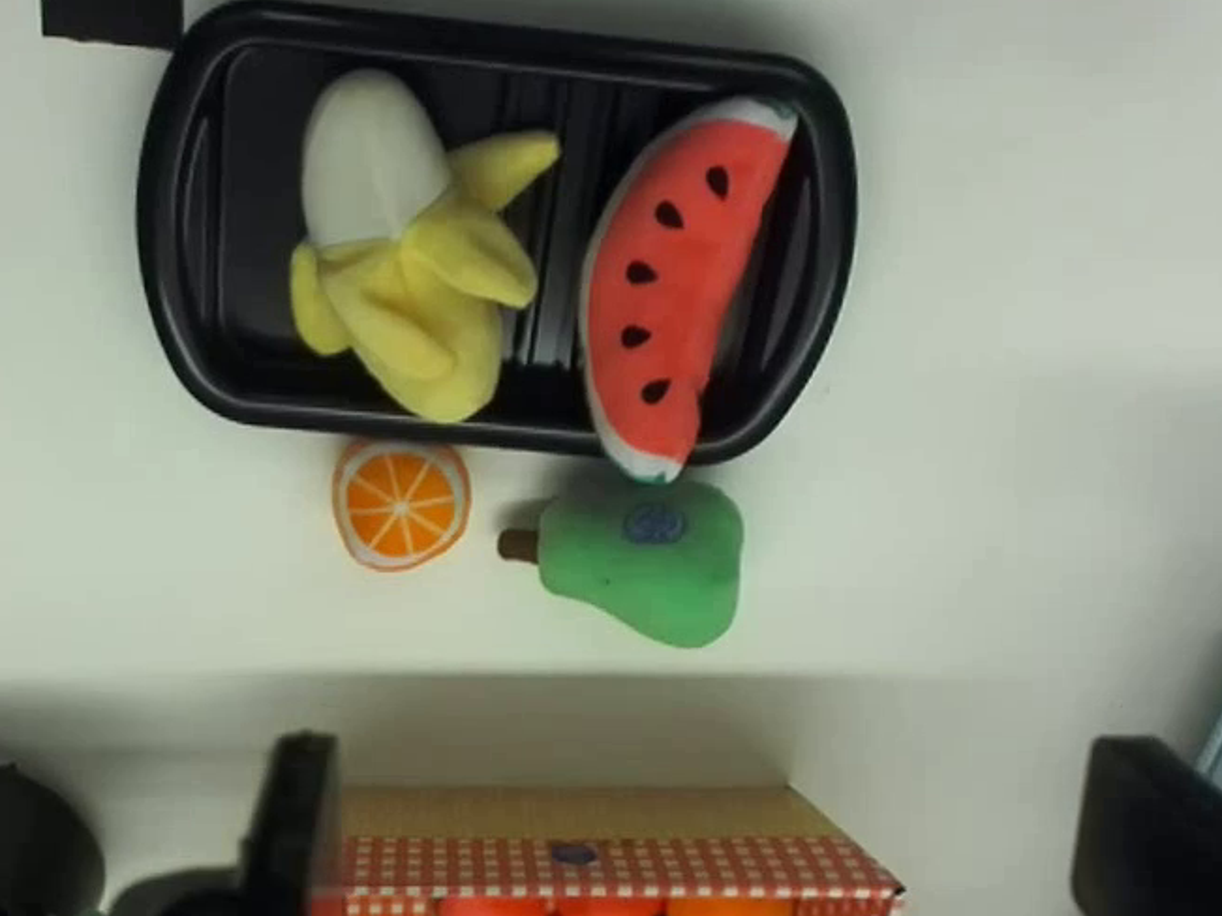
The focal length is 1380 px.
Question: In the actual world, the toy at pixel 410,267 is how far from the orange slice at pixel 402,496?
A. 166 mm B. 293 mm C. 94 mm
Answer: C

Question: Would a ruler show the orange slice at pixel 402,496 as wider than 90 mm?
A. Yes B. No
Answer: B

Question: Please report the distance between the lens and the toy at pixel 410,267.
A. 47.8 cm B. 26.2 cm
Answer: A

